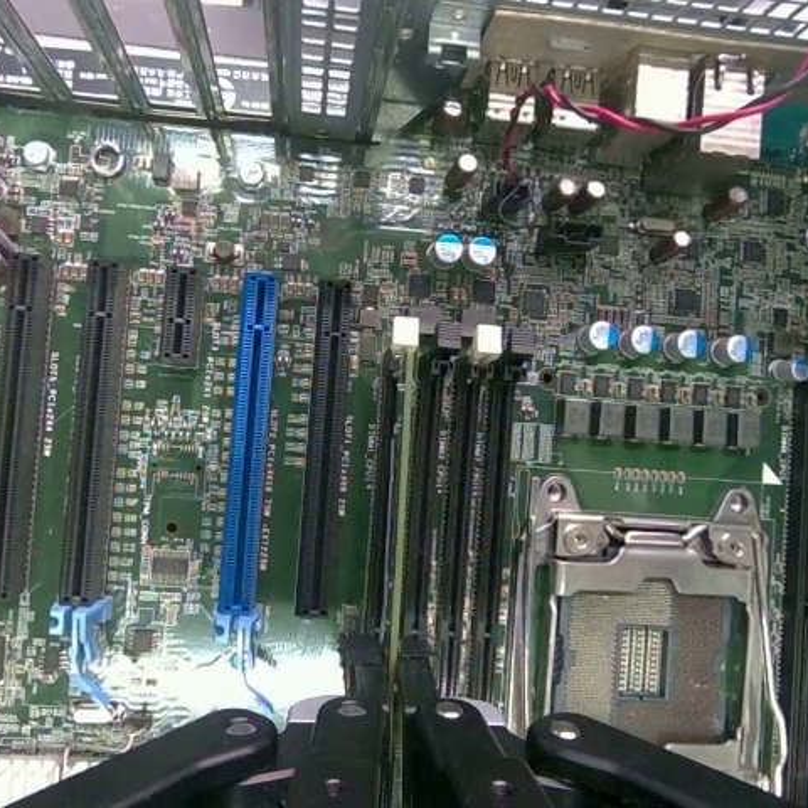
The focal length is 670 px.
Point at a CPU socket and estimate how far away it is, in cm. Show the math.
Position in the image: (650, 640)
Edges: (510, 620), (768, 638)
Size in the image = sqrt((768 - 510)**2 + (638 - 620)**2) = 259 px
Actual size ~ 7.7 cm
Distance from the camera = focal length * actual size / size in the image = 670 * 7.7 / 259 = 19.9 cm
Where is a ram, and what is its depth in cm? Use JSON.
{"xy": [401, 507], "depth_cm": 17.6}
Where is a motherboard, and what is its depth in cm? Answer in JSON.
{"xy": [155, 558], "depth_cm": 18.1}
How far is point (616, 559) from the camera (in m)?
0.185
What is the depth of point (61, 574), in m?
0.177
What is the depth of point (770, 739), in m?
0.190
